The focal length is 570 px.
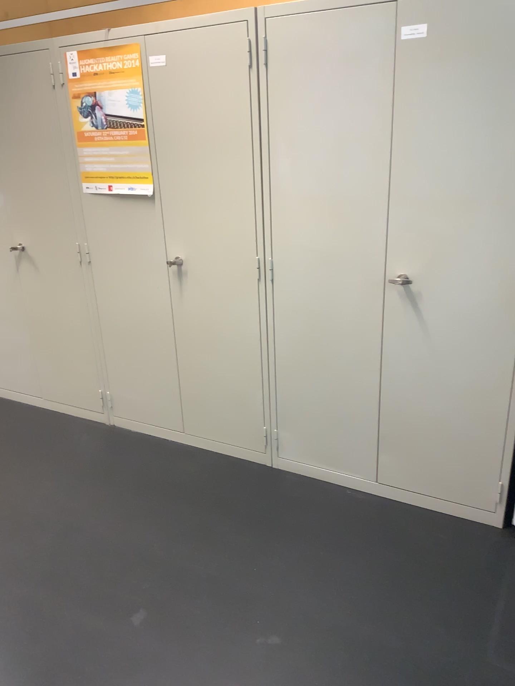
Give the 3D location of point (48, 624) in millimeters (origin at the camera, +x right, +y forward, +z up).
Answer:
(-673, 1849, -935)

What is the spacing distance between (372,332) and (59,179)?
65.0 inches

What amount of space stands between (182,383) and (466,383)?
1.33 m

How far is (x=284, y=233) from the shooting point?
2260mm

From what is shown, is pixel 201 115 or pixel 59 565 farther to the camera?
pixel 201 115

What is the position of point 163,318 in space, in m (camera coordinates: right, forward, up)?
(-0.44, 2.70, 0.08)

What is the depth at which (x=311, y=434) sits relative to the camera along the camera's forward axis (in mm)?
2510

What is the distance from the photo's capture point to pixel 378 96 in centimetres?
192

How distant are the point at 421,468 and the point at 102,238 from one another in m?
1.77

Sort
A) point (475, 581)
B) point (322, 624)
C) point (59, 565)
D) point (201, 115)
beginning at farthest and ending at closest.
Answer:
point (201, 115) > point (59, 565) > point (475, 581) > point (322, 624)

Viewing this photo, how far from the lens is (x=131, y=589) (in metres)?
1.97

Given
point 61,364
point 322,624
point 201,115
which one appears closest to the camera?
point 322,624

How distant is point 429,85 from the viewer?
1.84 metres

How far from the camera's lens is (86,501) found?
8.09ft

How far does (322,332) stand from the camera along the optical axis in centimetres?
232

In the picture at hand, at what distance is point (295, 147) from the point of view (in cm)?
212

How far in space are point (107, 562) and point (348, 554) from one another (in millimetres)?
888

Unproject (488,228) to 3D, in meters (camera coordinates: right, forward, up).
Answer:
(0.76, 1.89, 0.36)

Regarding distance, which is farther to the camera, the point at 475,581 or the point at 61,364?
the point at 61,364

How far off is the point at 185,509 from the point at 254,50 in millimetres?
1813

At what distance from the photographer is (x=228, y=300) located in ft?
8.18

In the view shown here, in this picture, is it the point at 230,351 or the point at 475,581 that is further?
the point at 230,351

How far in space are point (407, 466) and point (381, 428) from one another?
0.19m
